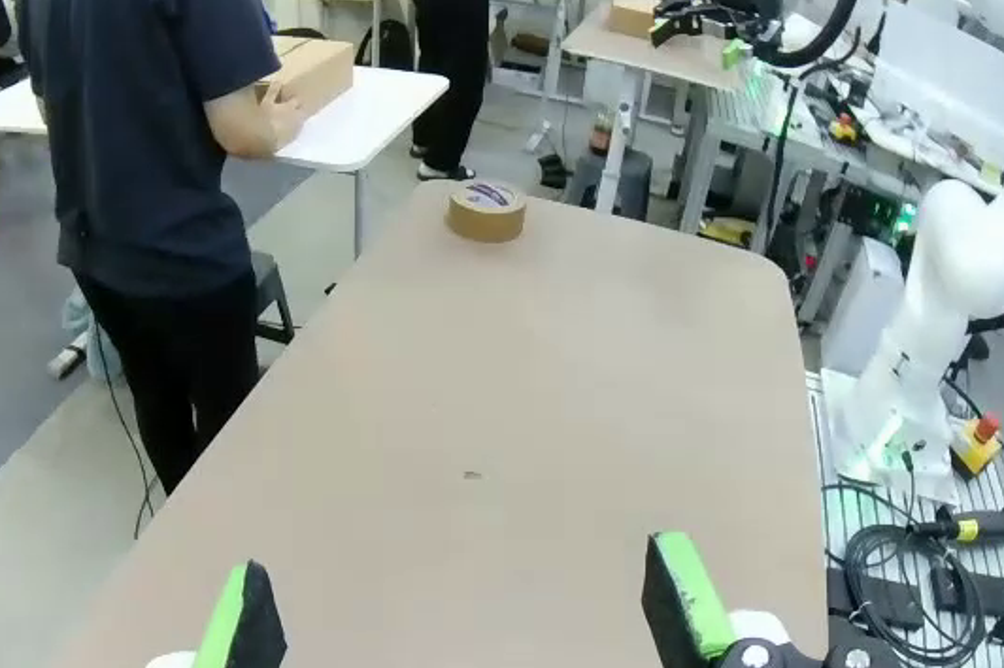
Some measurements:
required jaw opening for the tape roll at (485,212) (centimetres): 10.6
closer to viewer the tape roll at (485,212) vs the cardboard box at (314,74): tape roll
